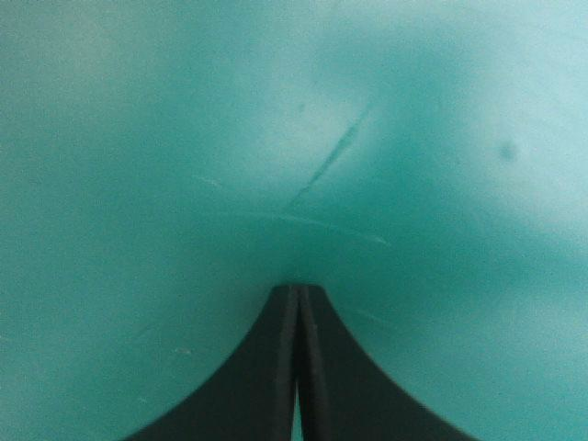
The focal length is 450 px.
camera-to-surface at (x=514, y=127) distance (centimeters) = 9.4
closer to camera (the surface at (x=49, y=227) vs the surface at (x=513, y=167)) = surface at (x=513, y=167)
the surface at (x=561, y=355) distance from the surface at (x=49, y=227) (centimeters) = 13.6
